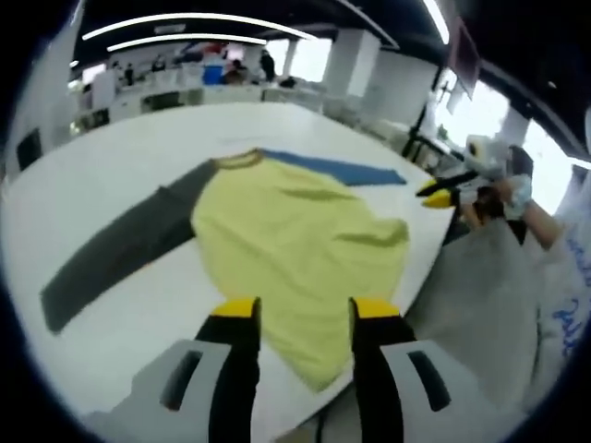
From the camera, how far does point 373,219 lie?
1.139ft

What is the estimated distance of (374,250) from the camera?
0.977ft

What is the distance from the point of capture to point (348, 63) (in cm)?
322.6

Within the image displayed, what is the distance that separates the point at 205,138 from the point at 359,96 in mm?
4411

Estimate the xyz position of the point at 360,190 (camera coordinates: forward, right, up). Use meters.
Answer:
(0.450, 0.135, 0.061)

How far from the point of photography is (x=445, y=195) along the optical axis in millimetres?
252

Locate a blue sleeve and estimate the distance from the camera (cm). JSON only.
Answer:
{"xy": [336, 170], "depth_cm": 49.0}

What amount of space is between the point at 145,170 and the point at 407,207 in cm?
63.0

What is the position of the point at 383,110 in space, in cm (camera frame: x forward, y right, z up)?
(394.9, 192.6, 255.1)

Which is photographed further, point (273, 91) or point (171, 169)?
point (273, 91)

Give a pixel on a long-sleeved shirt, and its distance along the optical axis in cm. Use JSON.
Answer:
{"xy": [295, 240], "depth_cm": 27.7}

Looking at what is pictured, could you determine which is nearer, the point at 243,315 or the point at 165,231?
the point at 243,315

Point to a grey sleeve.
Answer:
(119, 254)

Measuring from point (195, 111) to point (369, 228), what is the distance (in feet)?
2.92

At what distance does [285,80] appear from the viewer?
2.53 meters

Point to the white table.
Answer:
(112, 158)

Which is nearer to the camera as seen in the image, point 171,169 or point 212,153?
point 171,169

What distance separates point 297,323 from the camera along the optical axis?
0.18 m

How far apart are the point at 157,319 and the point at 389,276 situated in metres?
0.30

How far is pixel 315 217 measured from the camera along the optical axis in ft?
1.07

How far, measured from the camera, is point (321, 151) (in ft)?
1.91
